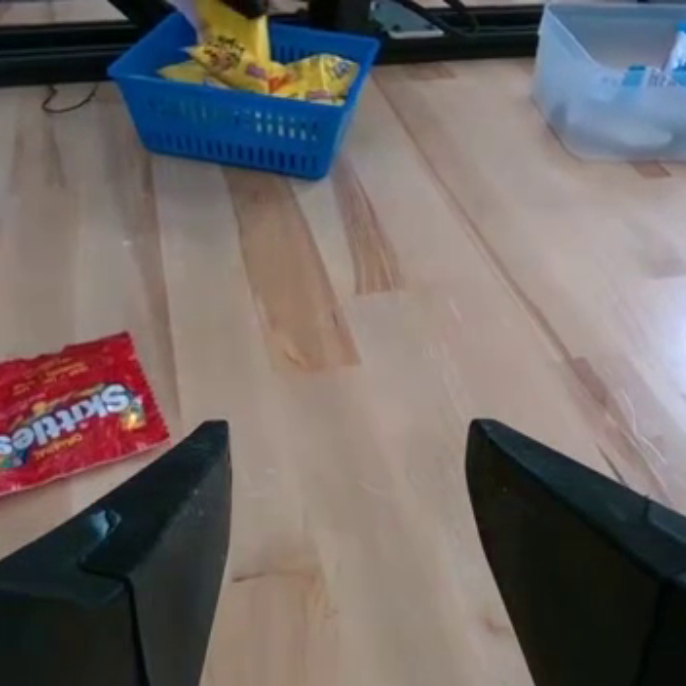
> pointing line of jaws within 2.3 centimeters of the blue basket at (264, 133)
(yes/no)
No
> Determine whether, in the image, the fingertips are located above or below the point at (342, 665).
Above
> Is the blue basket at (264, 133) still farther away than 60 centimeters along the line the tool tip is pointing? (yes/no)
No
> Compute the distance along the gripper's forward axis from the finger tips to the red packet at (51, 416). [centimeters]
14.3 centimeters
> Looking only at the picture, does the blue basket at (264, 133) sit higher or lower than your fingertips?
Higher
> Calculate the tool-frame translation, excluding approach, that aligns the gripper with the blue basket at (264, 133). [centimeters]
3.8 centimeters to the left, then 4.1 centimeters up
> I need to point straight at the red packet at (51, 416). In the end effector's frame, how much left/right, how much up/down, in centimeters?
11.8 centimeters to the left, then 6.5 centimeters down
